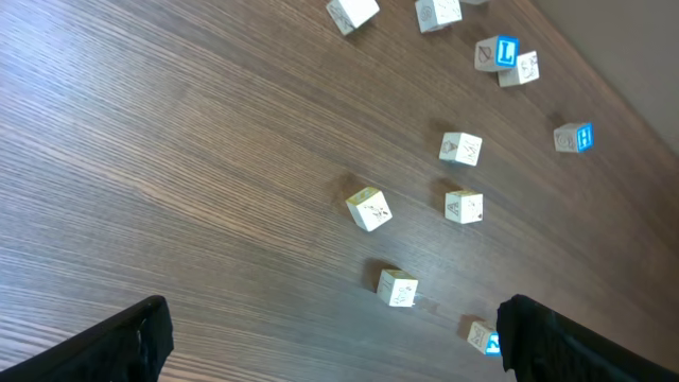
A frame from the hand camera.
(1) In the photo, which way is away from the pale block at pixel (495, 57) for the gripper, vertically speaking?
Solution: Down.
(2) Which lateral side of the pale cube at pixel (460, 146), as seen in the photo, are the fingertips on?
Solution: Left.
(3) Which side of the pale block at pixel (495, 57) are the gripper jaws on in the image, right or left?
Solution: Left.
